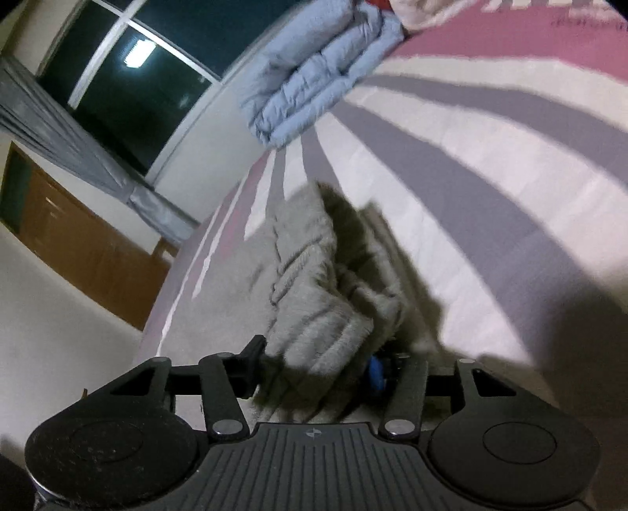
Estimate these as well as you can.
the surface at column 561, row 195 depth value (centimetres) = 11.3
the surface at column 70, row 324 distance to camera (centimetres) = 180.7
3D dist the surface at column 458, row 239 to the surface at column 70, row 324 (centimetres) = 275.4
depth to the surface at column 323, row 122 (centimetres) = 63.4
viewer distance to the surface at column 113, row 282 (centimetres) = 197.2
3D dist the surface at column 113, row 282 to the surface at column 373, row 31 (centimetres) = 239.1
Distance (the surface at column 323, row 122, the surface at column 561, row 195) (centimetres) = 62.2
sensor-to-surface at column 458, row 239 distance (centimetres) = 15.8
